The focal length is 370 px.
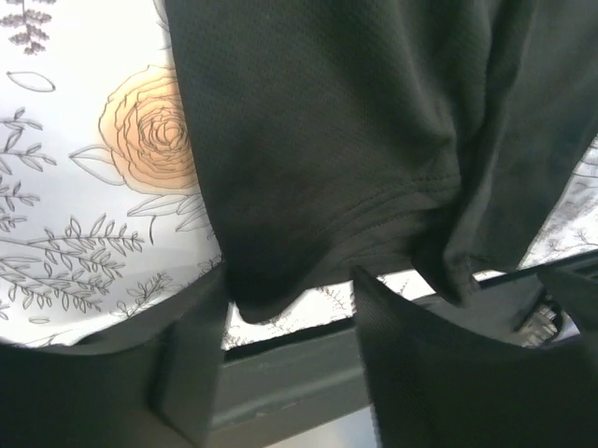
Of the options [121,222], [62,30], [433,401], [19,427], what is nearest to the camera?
[19,427]

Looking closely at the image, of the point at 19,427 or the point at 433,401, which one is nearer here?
the point at 19,427

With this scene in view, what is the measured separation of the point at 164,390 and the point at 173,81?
0.257 ft

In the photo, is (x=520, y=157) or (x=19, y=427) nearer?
(x=19, y=427)

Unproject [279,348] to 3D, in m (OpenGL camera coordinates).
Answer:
(-0.007, -0.068, -0.205)

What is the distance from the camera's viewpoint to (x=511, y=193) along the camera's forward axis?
0.642 ft

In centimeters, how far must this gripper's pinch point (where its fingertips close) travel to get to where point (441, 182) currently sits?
7.5

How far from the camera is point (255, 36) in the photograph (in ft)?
0.329

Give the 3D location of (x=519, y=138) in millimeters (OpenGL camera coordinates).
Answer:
(107, 42, -170)

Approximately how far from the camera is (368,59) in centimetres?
11.0

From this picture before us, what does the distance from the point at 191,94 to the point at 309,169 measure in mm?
47

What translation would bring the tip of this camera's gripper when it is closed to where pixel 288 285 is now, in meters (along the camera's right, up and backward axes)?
(0.000, -0.007, -0.011)

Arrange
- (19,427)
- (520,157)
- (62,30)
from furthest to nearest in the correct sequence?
(520,157) → (62,30) → (19,427)

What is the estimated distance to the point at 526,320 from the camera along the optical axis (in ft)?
1.146

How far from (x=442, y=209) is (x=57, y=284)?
15.8cm

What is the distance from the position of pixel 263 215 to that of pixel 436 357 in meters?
0.086

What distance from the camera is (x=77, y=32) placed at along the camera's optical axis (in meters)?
0.085

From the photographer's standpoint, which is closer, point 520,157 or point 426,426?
point 426,426

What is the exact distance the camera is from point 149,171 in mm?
112

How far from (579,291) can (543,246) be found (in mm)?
113

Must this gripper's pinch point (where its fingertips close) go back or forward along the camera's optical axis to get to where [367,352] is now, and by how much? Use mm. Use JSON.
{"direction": "back", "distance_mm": 32}

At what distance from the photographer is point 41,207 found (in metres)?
0.105

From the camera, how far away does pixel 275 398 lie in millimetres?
237

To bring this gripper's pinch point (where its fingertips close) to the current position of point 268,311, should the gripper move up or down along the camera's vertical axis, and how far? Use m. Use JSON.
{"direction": "down", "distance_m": 0.021}

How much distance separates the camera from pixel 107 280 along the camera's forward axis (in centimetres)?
13.0

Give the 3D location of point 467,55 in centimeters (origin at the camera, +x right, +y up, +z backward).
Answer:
(5.9, 5.8, -12.2)

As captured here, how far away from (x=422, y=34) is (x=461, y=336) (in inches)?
3.74
